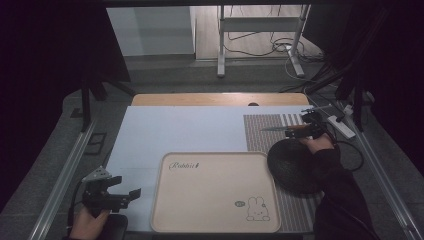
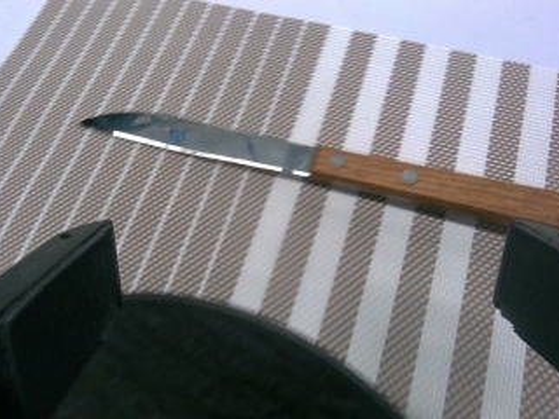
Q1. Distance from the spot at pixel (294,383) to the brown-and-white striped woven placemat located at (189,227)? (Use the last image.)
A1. 7 centimetres

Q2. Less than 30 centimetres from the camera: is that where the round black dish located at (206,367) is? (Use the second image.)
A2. Yes

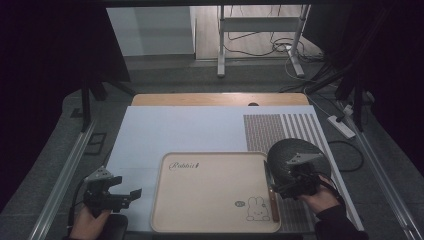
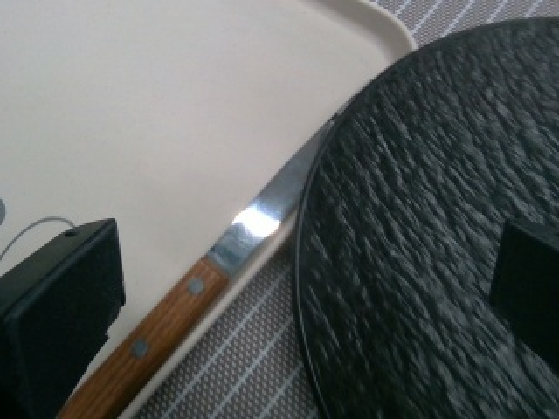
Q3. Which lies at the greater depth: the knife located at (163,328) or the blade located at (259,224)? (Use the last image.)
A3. The blade

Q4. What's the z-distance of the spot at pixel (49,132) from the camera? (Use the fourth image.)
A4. 17 centimetres

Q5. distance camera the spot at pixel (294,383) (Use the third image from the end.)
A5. 11 centimetres

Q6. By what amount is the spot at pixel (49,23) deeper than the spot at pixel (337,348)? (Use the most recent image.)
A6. 8 centimetres

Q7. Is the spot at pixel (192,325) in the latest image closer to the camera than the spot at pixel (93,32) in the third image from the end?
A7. Yes

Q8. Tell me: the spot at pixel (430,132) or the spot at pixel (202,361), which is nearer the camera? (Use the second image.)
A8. The spot at pixel (202,361)

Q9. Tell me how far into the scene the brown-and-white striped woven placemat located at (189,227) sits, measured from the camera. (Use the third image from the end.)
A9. 15 centimetres

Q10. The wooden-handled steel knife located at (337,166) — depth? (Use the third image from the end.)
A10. 14 centimetres

